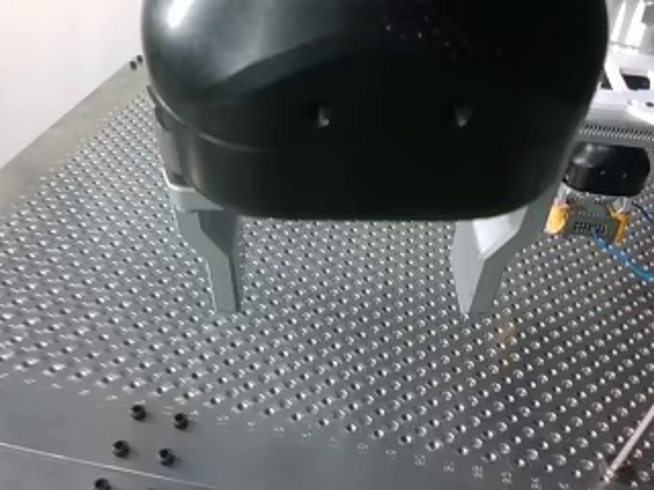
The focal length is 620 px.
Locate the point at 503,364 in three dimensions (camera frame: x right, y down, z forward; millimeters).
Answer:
(148, 100, 523)

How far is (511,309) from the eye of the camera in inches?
22.97

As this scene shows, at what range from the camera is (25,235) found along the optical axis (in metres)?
0.569

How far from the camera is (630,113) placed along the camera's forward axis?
1.474ft

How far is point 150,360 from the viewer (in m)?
0.466

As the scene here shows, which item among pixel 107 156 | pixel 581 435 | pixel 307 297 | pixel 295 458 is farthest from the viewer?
pixel 107 156

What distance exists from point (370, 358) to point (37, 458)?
9.91 inches

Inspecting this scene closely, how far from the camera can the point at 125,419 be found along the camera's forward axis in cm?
42.0

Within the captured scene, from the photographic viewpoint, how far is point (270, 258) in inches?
23.41

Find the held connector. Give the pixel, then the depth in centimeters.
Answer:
(587,217), 57.1 centimeters

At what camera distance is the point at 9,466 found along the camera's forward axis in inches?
14.89

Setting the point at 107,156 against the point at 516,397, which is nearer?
the point at 516,397

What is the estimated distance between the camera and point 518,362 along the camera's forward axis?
0.524 meters

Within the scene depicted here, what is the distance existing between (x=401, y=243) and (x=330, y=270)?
9.5cm

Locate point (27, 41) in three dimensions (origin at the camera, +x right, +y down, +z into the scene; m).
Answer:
(-0.716, -0.486, 1.485)

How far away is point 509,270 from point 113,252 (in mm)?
389

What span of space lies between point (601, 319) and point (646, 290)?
0.087 meters

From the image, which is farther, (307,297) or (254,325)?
(307,297)
